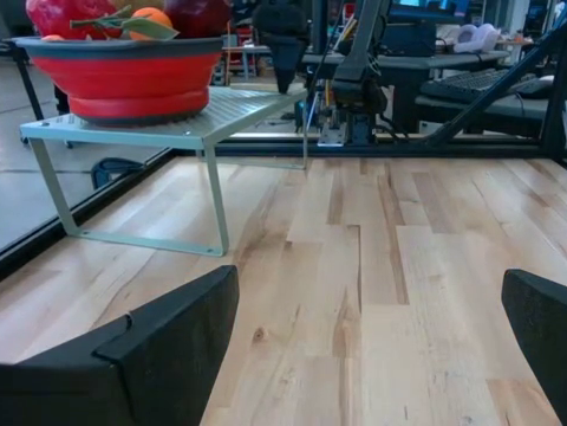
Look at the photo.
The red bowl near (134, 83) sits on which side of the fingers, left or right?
left

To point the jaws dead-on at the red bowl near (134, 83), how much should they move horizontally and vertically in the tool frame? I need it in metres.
0.223 metres to the left / 0.051 metres up

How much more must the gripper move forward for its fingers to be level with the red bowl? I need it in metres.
0.320 metres

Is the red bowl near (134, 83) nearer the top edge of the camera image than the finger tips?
yes

